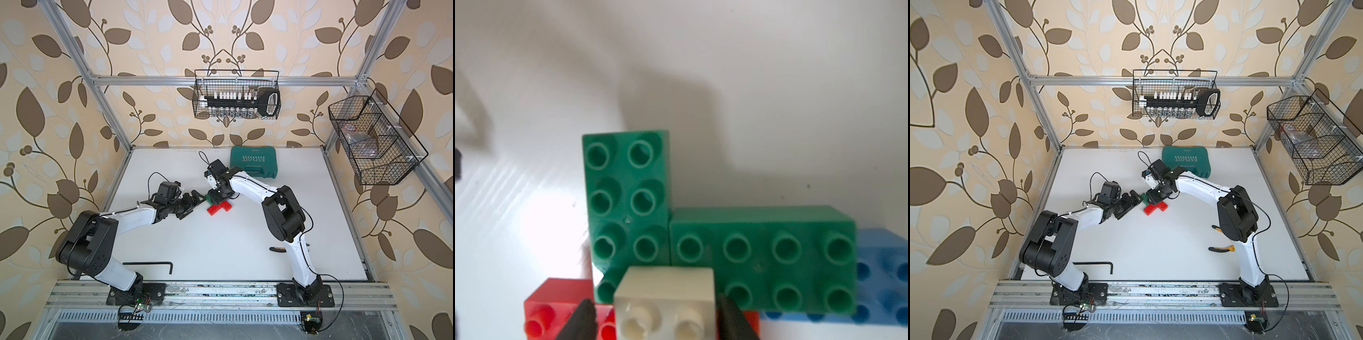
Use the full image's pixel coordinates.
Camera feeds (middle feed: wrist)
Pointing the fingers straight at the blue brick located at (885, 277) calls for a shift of 9.3cm right and 0.2cm up.
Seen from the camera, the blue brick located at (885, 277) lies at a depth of 10.8cm.
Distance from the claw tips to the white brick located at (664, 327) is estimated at 1.5cm.
